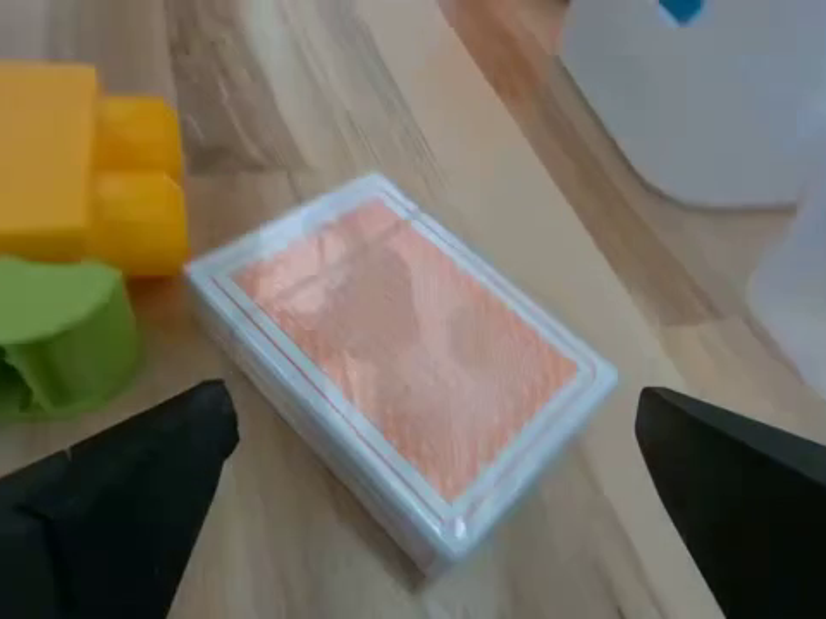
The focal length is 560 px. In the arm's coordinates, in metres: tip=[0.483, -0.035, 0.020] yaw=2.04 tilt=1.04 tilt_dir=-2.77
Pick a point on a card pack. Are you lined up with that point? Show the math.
Card pack: at (398, 386)
Where the gripper would land if it went straight down: (424, 436)
Error right in the image ≈ -0.005 m
Error up in the image ≈ 0.012 m
Image right, in the arm's axes = (cos(yaw), sin(yaw)) = (cos(2.04), sin(2.04)) = (-0.452, 0.892)
Image up, in the arm's axes = (-sin(yaw), cos(yaw)) = (-0.892, -0.452)
Move = error right × image right + error up × image up = -0.005 × (-0.452, 0.892) + 0.012 × (-0.892, -0.452) = (-0.008, -0.010) m
Goal = tip + move = (0.483, -0.035) + (-0.008, -0.010) = (0.475, -0.045) m
Length of the move = √((-0.008)² + (-0.010)²) = 0.013 m
Lined up (within 0.02 m)? 0.013 < 0.02, so yes
